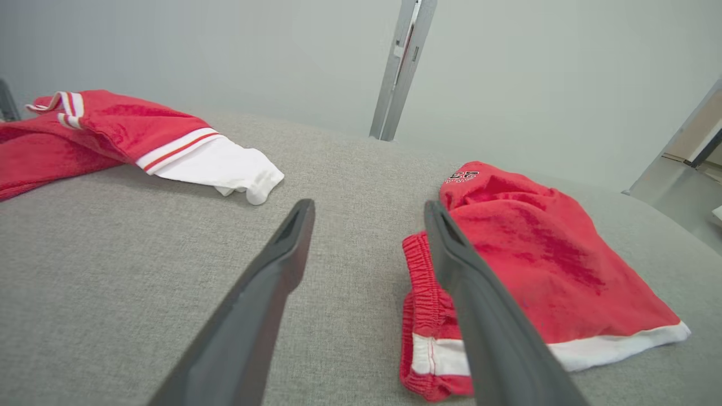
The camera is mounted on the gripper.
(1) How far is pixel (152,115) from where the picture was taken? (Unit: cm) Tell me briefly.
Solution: The camera is separated from pixel (152,115) by 28.4 centimetres.
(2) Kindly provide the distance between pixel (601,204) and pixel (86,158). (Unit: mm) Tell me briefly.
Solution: A straight line from pixel (601,204) to pixel (86,158) would be 723 millimetres long.
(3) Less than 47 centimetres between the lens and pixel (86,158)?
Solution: yes
